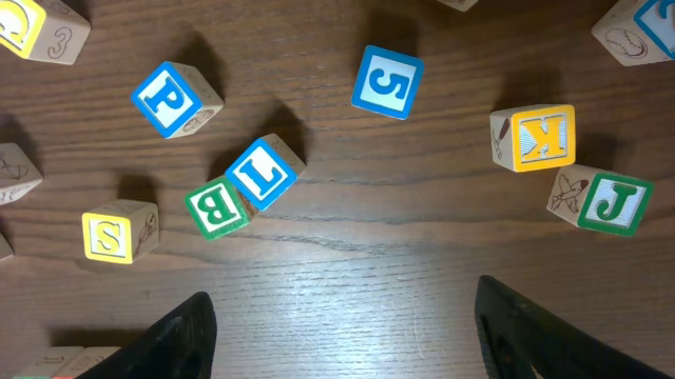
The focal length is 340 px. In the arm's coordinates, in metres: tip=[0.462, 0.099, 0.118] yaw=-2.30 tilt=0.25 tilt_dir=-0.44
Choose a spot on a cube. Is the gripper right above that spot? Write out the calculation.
Cube: pixel (176, 100)
Going straight down, the gripper lands at: (349, 206)
Error right in the image ≈ -0.090 m
Error up in the image ≈ 0.063 m
Image right, in the arm's axes = (cos(yaw), sin(yaw)) = (cos(-2.30), sin(-2.30)) = (-0.666, -0.746)
Image up, in the arm's axes = (-sin(yaw), cos(yaw)) = (0.746, -0.666)
Move = error right × image right + error up × image up = -0.090 × (-0.666, -0.746) + 0.063 × (0.746, -0.666) = (0.107, 0.025) m
Goal = tip + move = (0.462, 0.099) + (0.107, 0.025) = (0.569, 0.124) m
Length of the move = √(0.107² + 0.025²) = 0.110 m
Lined up (within 0.02 m)? 0.110 ≥ 0.02, so no
